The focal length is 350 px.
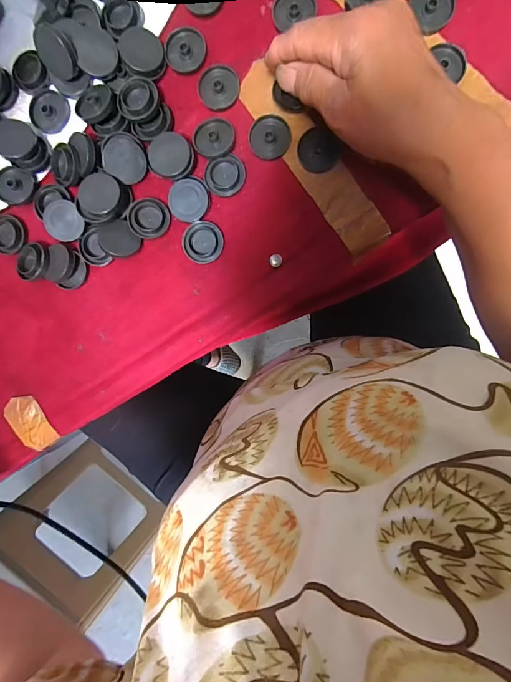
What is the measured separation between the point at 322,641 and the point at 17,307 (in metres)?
0.33

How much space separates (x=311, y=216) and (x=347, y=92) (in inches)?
3.60

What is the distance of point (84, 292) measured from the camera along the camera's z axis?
0.31 m

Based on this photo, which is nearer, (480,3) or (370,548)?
(370,548)

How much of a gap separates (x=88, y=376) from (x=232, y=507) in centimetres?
18.8

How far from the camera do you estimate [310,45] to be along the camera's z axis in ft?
0.70

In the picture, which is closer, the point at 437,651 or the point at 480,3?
the point at 437,651

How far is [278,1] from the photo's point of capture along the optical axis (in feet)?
0.88

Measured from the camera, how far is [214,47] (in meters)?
0.28

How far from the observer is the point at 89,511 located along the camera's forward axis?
128.3 cm

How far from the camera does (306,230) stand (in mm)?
286

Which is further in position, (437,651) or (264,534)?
(264,534)

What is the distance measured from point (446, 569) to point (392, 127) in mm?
221

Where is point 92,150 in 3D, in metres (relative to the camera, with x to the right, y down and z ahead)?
(-0.132, -0.154, 0.285)

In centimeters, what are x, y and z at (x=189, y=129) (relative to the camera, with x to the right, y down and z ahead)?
(-5.5, -17.4, 29.2)

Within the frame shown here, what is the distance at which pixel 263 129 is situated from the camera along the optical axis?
0.28 metres

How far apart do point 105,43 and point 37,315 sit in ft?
0.74

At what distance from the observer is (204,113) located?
0.29 m

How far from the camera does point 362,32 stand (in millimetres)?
191

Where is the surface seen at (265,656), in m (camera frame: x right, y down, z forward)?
(0.004, 0.132, 0.149)

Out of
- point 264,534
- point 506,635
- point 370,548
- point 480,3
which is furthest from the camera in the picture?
point 480,3

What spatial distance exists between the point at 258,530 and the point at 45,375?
0.24 metres

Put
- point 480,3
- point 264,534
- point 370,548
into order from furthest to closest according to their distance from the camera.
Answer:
1. point 480,3
2. point 264,534
3. point 370,548
